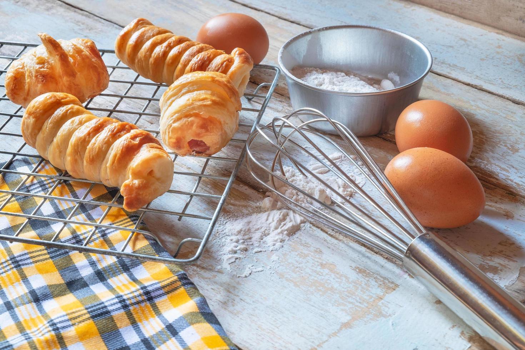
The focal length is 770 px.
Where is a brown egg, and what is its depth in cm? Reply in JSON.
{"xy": [436, 187], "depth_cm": 41.9}
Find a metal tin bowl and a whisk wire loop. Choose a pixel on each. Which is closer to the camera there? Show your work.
Metal tin bowl: at (361, 62), depth ≈ 57.1 cm
Whisk wire loop: at (325, 216), depth ≈ 43.1 cm
Compare the depths: 43.1 < 57.1
Closer to the camera: whisk wire loop
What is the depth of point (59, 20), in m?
0.695
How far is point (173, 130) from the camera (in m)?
0.457
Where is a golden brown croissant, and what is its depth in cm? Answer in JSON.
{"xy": [98, 148], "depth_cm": 44.1}
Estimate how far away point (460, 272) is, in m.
0.374
